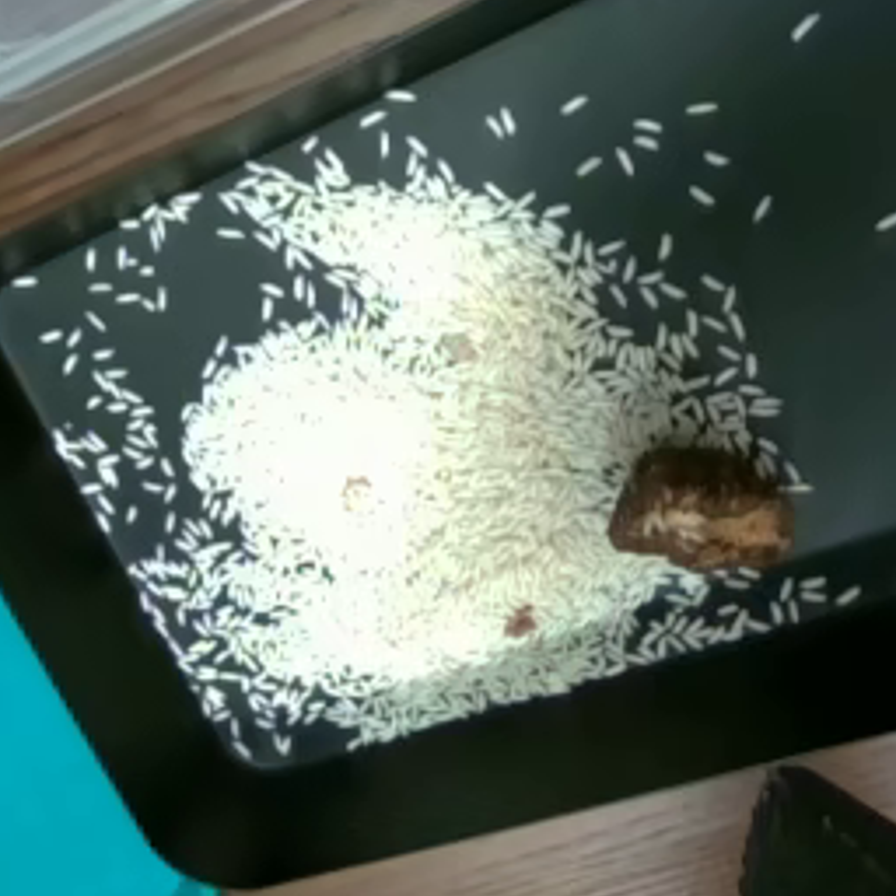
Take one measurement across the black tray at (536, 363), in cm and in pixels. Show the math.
Physical span ≈ 19.9 cm
Edge pixels: (437, 27), (661, 786)
Span in the image = √((661 − 437)² + (786 − 27)²) = 791 px
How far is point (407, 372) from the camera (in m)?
0.293
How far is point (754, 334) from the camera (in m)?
0.271
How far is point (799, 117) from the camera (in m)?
0.254
